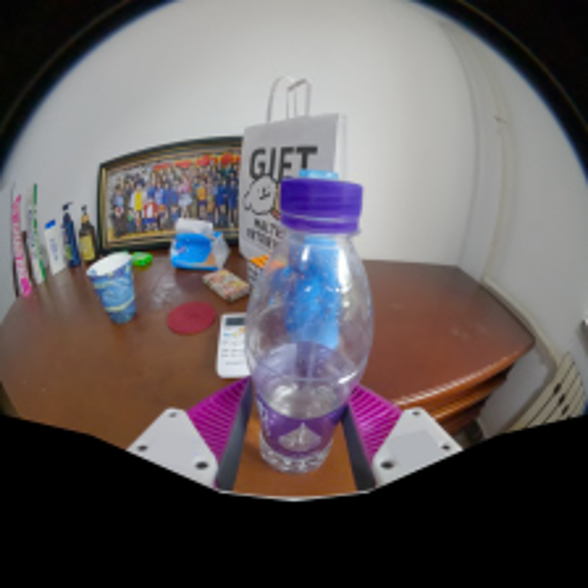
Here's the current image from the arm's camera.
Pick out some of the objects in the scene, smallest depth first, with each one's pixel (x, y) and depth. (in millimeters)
white remote control: [232, 363]; 263 mm
blue paper cup: [111, 276]; 272 mm
red round coaster: [192, 316]; 369 mm
white gift bag: [271, 153]; 411 mm
small snack packet: [227, 284]; 437 mm
blue tissue pack: [187, 250]; 522 mm
green round object: [140, 258]; 525 mm
framed group photo: [140, 195]; 565 mm

